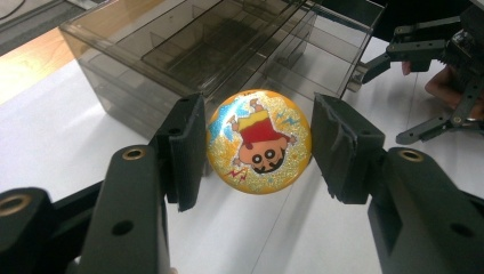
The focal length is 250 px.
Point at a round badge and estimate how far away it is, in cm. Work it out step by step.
Position in the image: (257, 130)
Opposite edges: (207, 142), (311, 142)
Apparent span = 311 - 207 = 104 px
Actual span ≈ 4.0 cm
Depth = focal length * actual span / apparent span = 250 * 4.0 / 104 = 9.6 cm
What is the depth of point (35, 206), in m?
0.055
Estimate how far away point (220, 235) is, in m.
0.208
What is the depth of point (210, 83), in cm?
15.9
